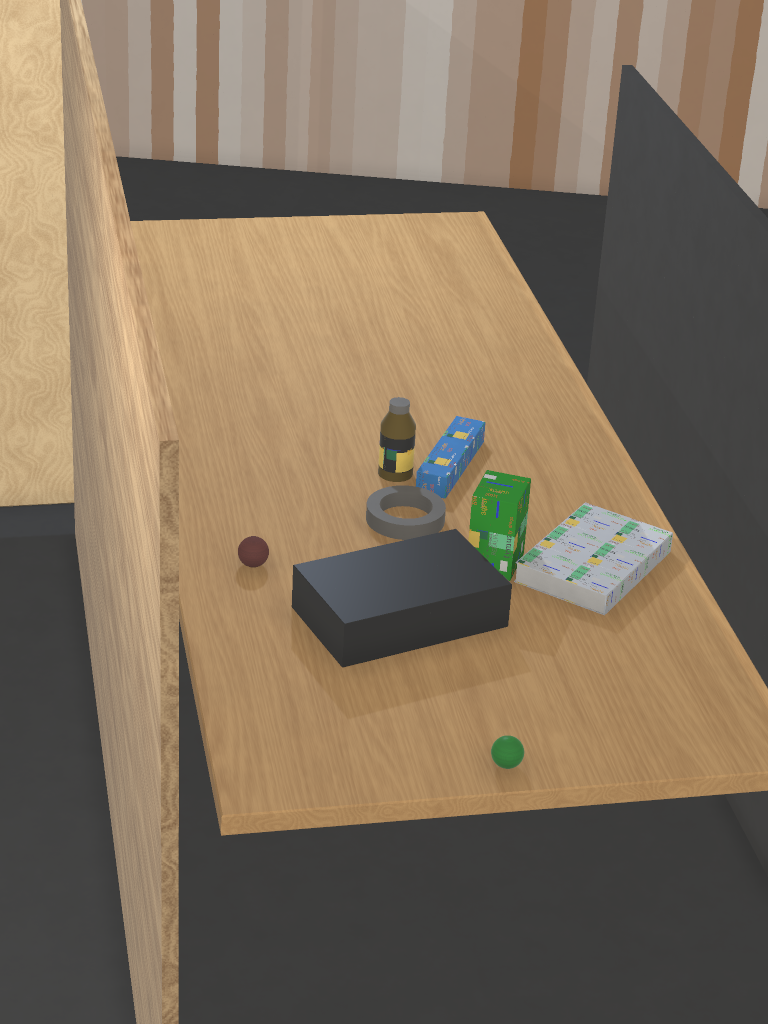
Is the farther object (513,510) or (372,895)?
(372,895)

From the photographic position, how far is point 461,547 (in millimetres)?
2814

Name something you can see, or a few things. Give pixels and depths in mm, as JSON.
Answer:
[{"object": "book", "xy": [593, 558], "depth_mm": 2876}, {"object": "box", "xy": [400, 597], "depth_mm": 2700}]

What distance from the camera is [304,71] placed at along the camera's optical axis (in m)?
5.85

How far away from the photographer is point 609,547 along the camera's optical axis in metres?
2.90

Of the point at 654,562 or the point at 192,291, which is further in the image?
the point at 192,291

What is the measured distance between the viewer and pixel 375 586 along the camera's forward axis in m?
2.72

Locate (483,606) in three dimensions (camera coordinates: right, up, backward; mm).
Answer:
(130, -123, -2736)

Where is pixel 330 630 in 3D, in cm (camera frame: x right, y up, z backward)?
(-6.8, -15.2, -268.4)

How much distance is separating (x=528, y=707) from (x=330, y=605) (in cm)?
28.4

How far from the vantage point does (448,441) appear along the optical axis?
3.14 m

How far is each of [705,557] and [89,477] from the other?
106.5 centimetres

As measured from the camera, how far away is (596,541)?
2.92 m

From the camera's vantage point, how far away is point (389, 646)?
2693 millimetres

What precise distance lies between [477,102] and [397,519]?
10.251 ft

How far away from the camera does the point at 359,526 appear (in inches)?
117.32

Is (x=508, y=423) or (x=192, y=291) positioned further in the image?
(x=192, y=291)

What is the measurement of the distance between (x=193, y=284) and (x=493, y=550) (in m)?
1.04
